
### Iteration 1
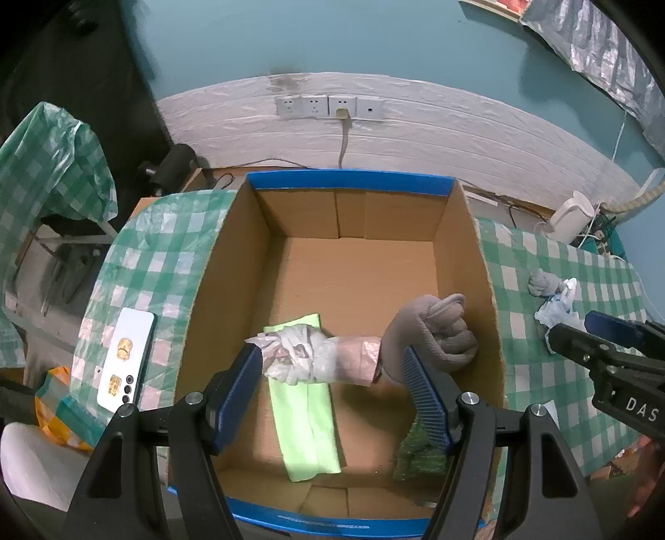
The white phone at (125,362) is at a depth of 0.255m.
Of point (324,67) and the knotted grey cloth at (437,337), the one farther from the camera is point (324,67).
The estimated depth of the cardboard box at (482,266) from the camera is 0.176m.
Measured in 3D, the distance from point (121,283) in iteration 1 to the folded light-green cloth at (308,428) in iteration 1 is 0.363m.

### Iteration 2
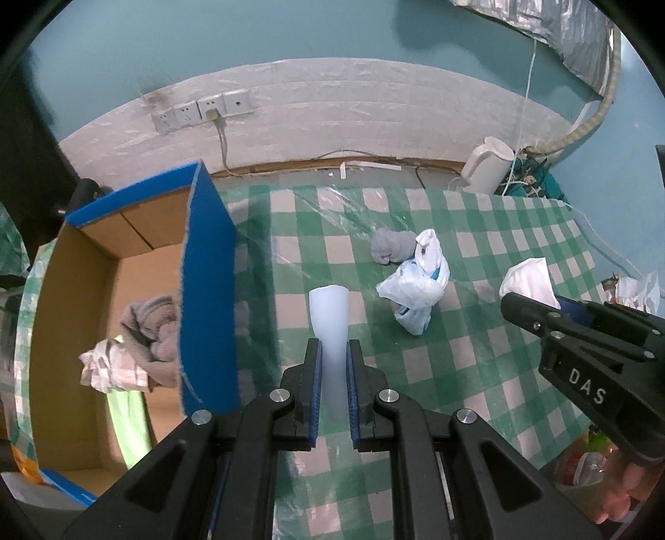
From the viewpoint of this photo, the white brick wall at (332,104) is 0.639m away.
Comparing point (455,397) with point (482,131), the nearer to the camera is point (455,397).

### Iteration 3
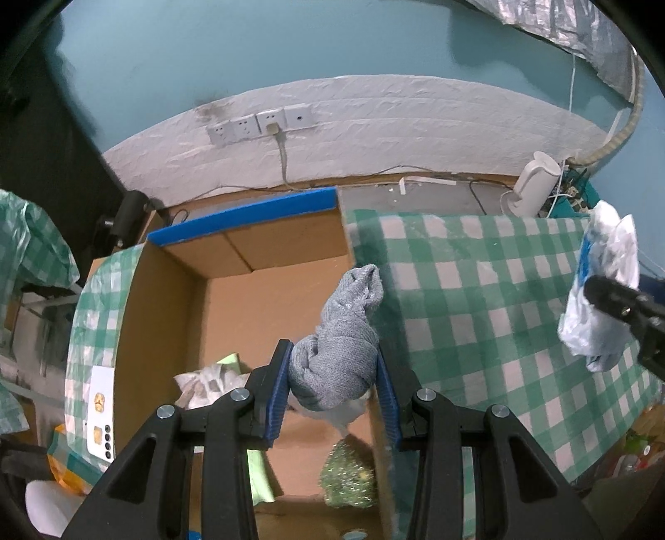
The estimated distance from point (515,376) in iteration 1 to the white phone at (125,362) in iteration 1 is 0.510m.

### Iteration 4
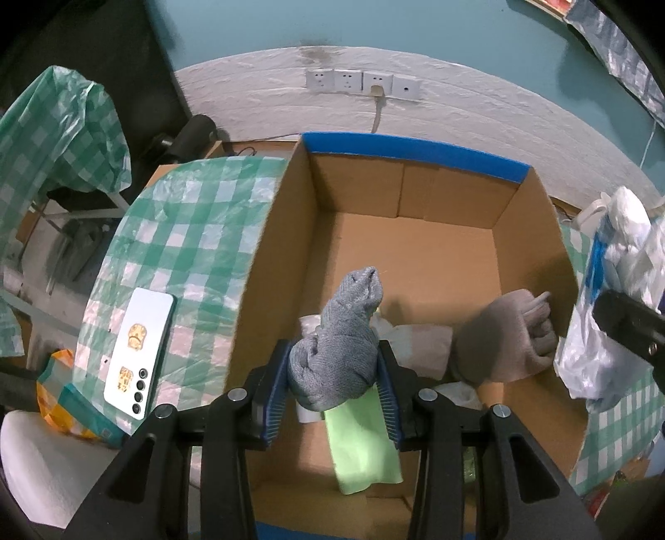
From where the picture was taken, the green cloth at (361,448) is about 0.183m away.
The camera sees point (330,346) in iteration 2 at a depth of 0.120m.
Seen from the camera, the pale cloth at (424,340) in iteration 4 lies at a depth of 0.186m.
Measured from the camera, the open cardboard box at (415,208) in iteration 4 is 0.266m away.
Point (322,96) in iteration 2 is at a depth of 0.613m.
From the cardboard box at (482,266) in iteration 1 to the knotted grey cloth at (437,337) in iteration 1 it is 0.067m.
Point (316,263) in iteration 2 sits 0.272m from the camera.
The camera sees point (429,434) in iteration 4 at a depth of 0.059m.
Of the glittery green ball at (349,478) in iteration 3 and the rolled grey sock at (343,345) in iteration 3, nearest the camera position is the rolled grey sock.
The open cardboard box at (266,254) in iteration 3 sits 0.294m from the camera.
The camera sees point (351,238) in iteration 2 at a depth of 0.293m.
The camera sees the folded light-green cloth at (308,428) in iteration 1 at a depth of 0.220m.
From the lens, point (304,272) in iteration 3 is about 0.312m away.
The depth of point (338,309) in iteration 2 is 0.124m.
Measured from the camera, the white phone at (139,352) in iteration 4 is 0.230m away.
